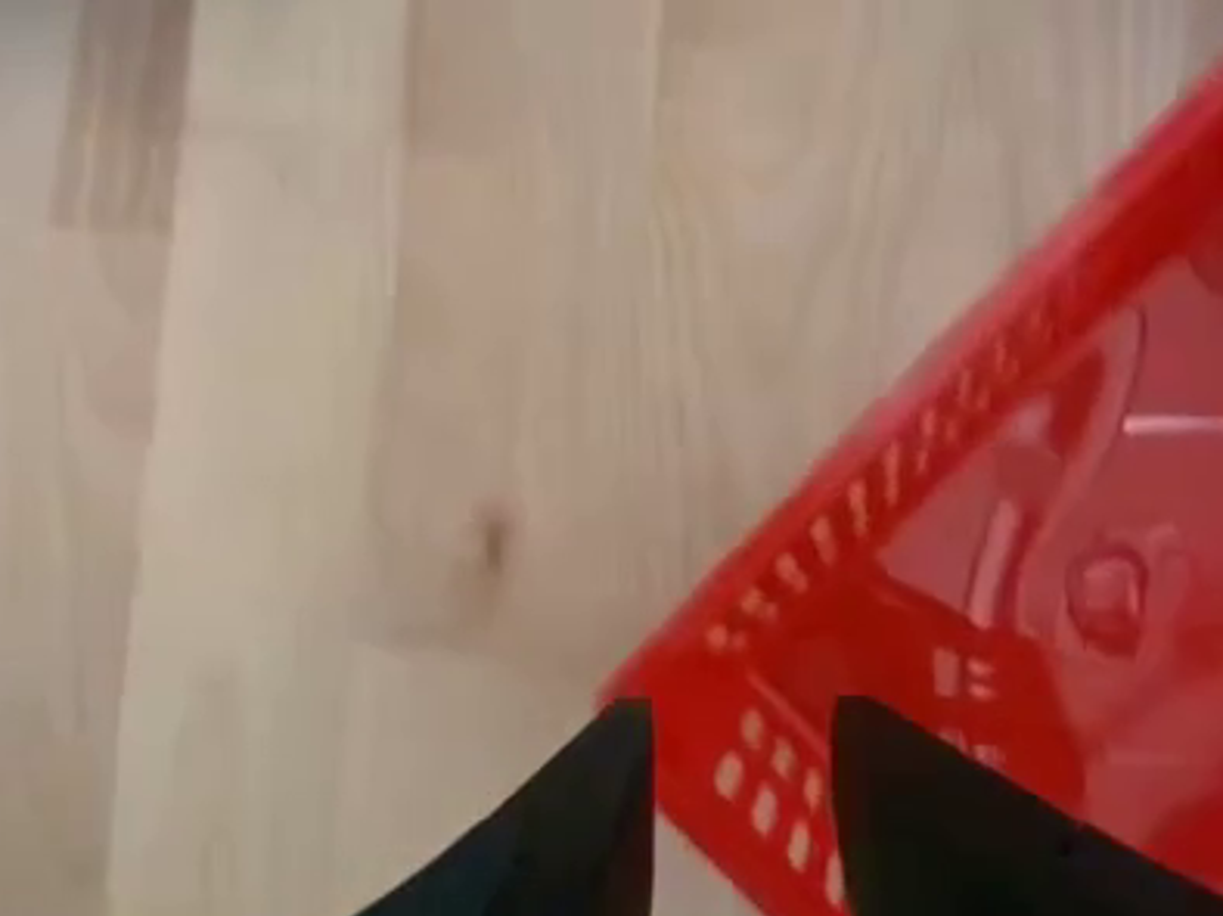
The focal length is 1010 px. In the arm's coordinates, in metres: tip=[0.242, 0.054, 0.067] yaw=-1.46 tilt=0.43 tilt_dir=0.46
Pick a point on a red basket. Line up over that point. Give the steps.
Red basket: at (1215, 516)
Going straight down, the gripper lands at: (770, 685)
Offset right in the picture ≈ 0.075 m
Offset up in the picture ≈ 0.030 m
Picture right, in the arm's axes = (cos(yaw), sin(yaw)) = (cos(-1.46), sin(-1.46)) = (0.111, -0.994)
Picture up, in the arm's axes = (-sin(yaw), cos(yaw)) = (0.994, 0.111)
Move = offset right × picture right + offset up × picture up = 0.075 × (0.111, -0.994) + 0.030 × (0.994, 0.111) = (0.038, -0.071) m
New position = tip + move = (0.242, 0.054) + (0.038, -0.071) = (0.280, -0.017) m
Length of the move = √(0.038² + (-0.071)²) = 0.081 m
Lined up before the move (within 0.02 m)? 0.081 ≥ 0.02, so no
